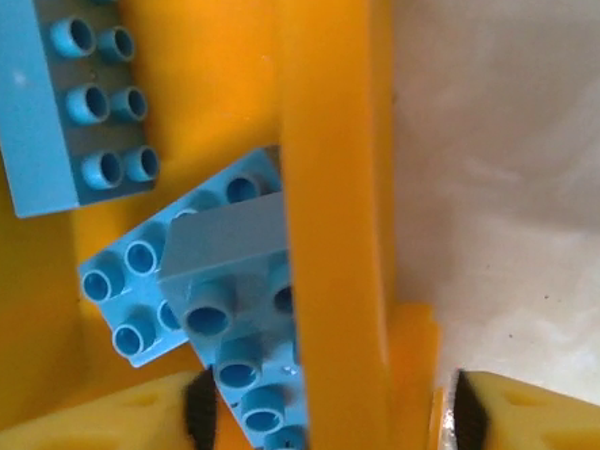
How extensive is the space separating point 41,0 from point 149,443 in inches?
4.00

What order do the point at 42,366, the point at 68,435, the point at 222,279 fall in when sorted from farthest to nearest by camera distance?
the point at 42,366 → the point at 222,279 → the point at 68,435

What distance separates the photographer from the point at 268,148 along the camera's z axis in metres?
0.132

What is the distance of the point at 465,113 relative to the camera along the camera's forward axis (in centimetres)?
12.5

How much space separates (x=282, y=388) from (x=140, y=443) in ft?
0.157

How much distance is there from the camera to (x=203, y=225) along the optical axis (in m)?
0.117

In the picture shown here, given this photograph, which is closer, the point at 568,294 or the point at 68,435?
the point at 68,435

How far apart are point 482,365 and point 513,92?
0.227 feet

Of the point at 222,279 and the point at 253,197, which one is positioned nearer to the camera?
the point at 222,279

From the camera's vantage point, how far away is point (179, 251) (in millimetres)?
111

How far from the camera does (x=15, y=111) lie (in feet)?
0.412

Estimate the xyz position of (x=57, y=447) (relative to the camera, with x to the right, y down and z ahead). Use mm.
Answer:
(-32, 29, 73)

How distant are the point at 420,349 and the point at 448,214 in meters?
0.036

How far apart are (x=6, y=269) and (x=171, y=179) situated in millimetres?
48

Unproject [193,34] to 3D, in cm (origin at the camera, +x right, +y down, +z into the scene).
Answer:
(-2.8, -5.0, 14.0)

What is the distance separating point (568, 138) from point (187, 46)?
9.8 cm

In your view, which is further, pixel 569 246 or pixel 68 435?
pixel 569 246

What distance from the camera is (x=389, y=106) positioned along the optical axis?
0.129 metres

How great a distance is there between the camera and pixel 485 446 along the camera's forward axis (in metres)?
0.077

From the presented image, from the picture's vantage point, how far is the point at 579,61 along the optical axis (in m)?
0.114

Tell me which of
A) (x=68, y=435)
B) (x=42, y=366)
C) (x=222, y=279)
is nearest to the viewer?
(x=68, y=435)

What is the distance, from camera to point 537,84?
118 millimetres

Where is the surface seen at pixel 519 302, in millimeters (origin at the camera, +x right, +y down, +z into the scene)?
(55, 19, 130)
